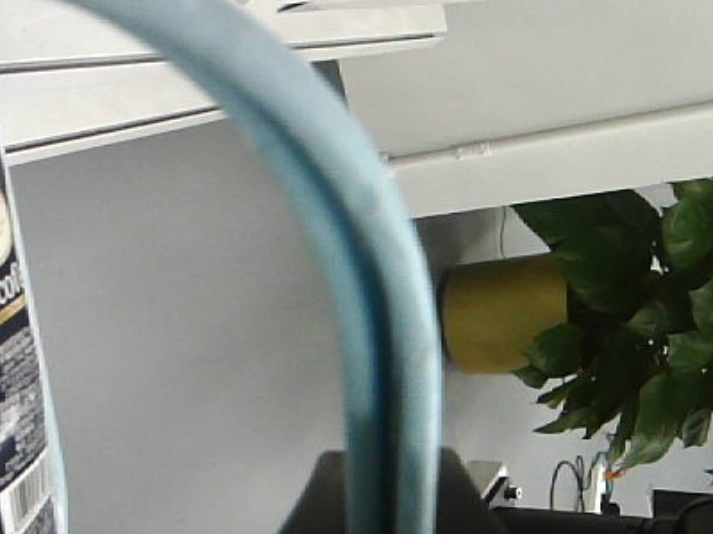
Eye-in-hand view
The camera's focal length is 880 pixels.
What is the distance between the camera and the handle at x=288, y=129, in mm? Approx. 82 millimetres.
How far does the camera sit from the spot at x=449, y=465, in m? Approx. 0.105 metres.
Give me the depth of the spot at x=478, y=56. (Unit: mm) Approx. 1566 millimetres.
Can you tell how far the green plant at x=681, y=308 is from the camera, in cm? Approx. 172.8 centimetres.
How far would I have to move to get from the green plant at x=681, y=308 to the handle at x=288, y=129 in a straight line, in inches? Approx. 69.7 inches.
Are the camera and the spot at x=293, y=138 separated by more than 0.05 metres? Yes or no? Yes.
